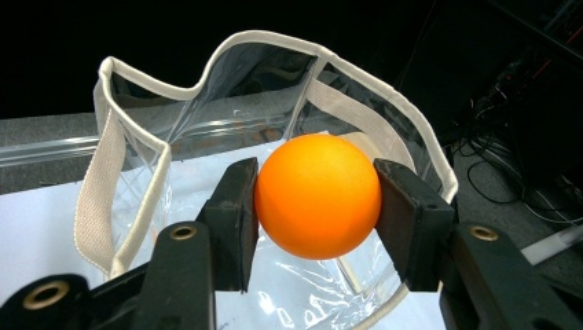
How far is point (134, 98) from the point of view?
239 mm

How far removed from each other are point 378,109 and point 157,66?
3.490 ft

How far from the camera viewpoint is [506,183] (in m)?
1.511

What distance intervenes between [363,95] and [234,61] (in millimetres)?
125

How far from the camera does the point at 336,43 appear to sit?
4.089 ft

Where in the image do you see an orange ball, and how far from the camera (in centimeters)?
(318, 205), 7.2 centimeters

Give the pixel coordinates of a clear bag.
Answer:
(138, 179)

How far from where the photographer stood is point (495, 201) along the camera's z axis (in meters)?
1.416

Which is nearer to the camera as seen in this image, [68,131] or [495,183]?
[68,131]

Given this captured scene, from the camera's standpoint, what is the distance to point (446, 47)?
1228 mm

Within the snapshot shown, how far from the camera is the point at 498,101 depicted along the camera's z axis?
1578mm

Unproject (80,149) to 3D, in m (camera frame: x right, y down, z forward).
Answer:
(-0.811, -0.059, 1.143)

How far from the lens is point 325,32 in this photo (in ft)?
3.889

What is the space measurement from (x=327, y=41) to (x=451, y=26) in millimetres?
483

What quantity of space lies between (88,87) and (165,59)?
31.5 centimetres

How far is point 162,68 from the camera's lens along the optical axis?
3.696 feet

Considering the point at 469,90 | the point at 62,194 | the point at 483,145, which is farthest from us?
the point at 483,145

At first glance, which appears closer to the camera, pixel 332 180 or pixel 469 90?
pixel 332 180

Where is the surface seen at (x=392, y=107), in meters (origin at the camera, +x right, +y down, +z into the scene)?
(0.092, -0.051, 0.270)
